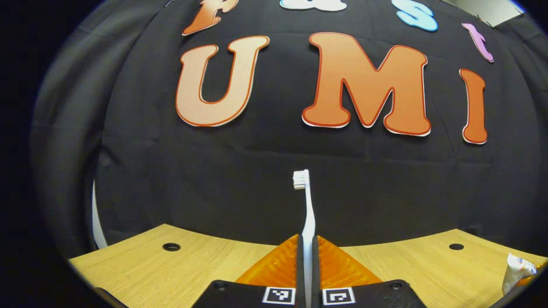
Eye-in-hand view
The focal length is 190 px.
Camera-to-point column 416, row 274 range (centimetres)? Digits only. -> 25.3
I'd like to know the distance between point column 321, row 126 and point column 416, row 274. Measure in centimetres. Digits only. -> 51.4
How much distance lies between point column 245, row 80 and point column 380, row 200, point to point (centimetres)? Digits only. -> 56.1
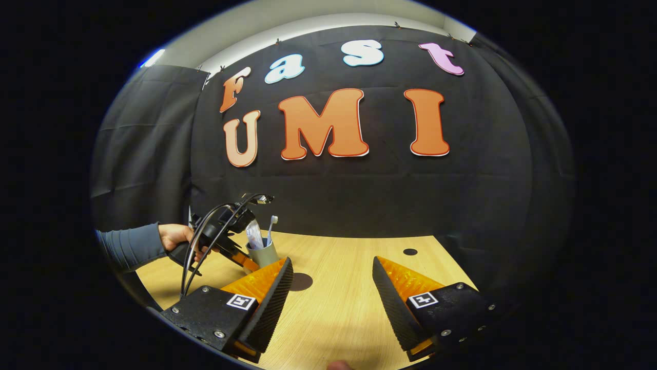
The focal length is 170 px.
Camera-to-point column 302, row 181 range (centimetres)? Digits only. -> 65.6
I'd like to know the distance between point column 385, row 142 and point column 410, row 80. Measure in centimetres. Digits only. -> 31.2
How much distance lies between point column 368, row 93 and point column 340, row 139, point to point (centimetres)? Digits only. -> 22.7
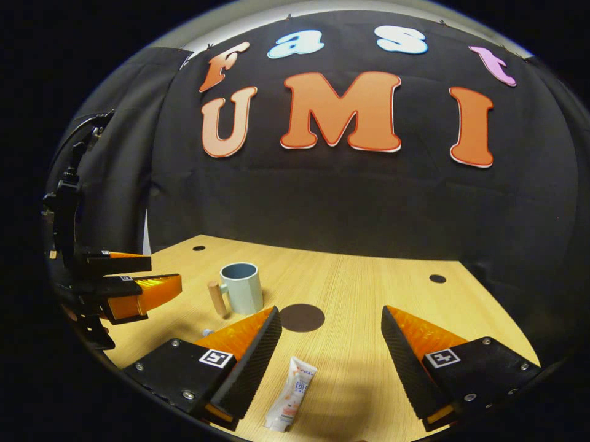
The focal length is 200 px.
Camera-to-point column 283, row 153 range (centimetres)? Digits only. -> 58.7
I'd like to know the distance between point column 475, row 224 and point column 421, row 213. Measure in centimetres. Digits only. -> 20.1
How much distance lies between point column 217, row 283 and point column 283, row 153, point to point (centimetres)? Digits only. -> 46.6
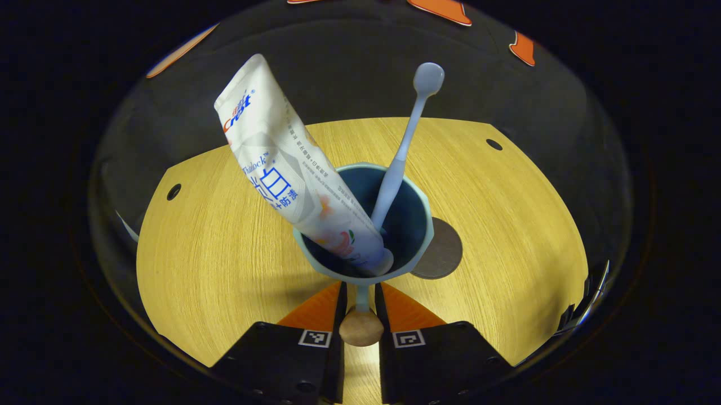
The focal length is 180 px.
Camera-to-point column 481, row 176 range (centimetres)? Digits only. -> 28.7
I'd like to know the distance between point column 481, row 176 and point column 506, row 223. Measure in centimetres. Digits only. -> 11.5
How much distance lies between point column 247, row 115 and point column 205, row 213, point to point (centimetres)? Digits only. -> 31.0
